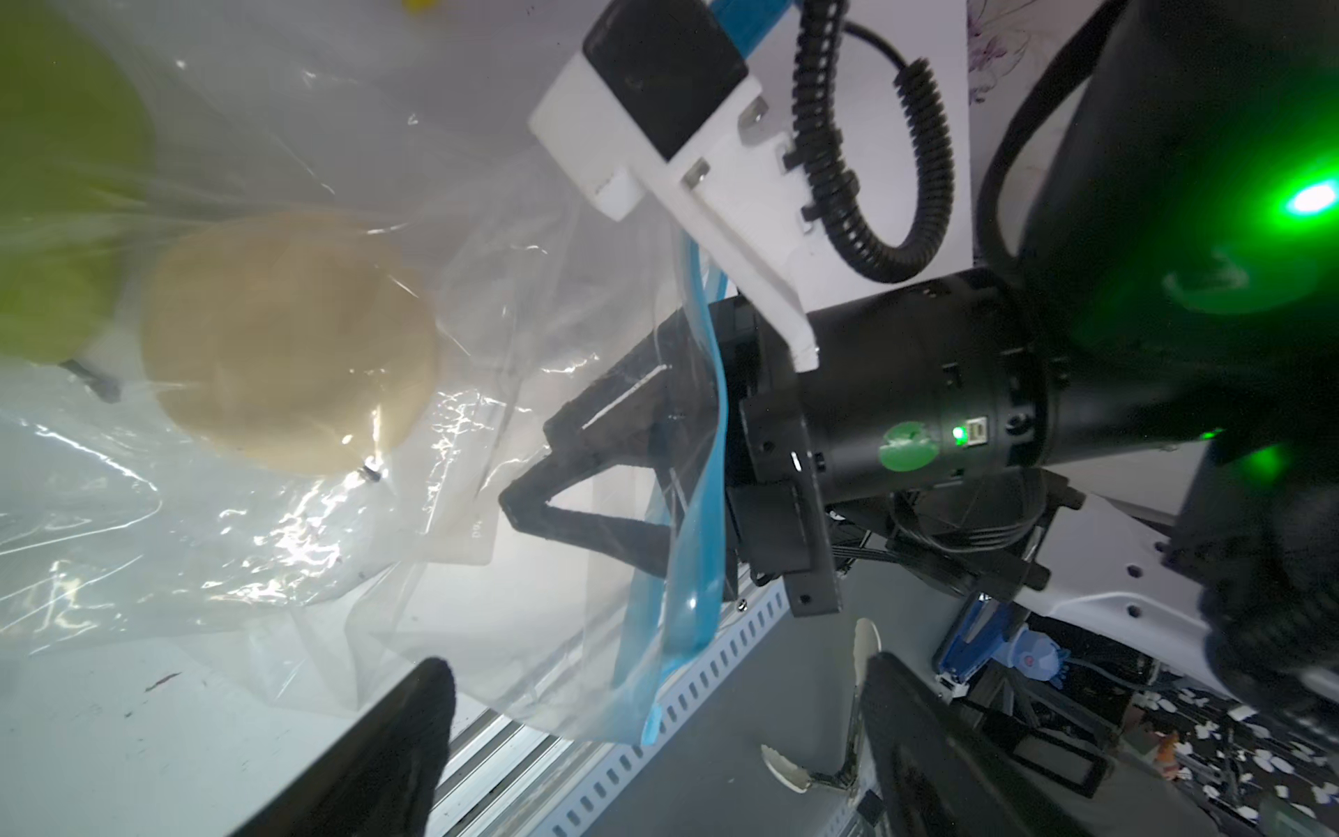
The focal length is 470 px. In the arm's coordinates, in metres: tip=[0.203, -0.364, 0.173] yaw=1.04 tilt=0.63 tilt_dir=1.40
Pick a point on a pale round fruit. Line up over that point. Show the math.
Pale round fruit: at (290, 329)
Going straight down, the gripper lands at: (526, 515)
Gap right in the picture ≈ -0.056 m
Gap up in the picture ≈ 0.061 m
Picture right, in the arm's axes = (cos(yaw), sin(yaw)) = (cos(1.04), sin(1.04)) = (0.506, 0.862)
Picture up, in the arm's axes = (-sin(yaw), cos(yaw)) = (-0.862, 0.506)
Move = gap right × picture right + gap up × picture up = -0.056 × (0.506, 0.862) + 0.061 × (-0.862, 0.506) = (-0.081, -0.017) m
Target = tip + move = (0.203, -0.364) + (-0.081, -0.017) = (0.122, -0.381) m
Distance to move = √((-0.081)² + (-0.017)²) = 0.083 m
Lined up before moving (within 0.02 m)? 0.083 ≥ 0.02, so no
